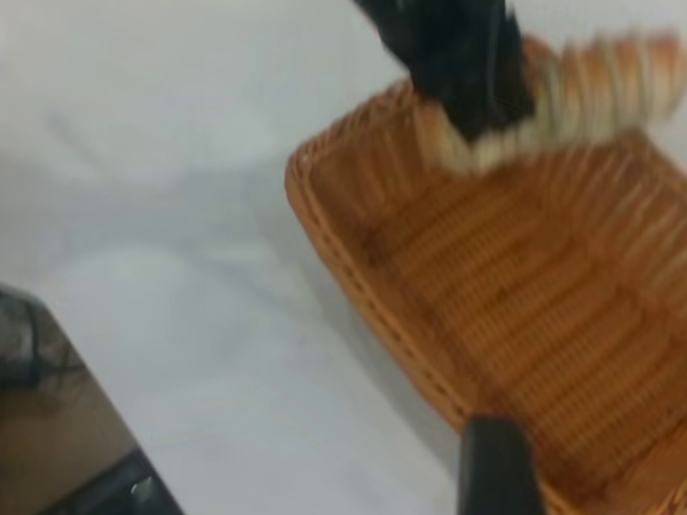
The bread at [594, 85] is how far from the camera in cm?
Around 41.3 centimetres
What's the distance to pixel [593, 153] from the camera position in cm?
Around 54.3 centimetres
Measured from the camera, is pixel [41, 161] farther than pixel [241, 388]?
Yes
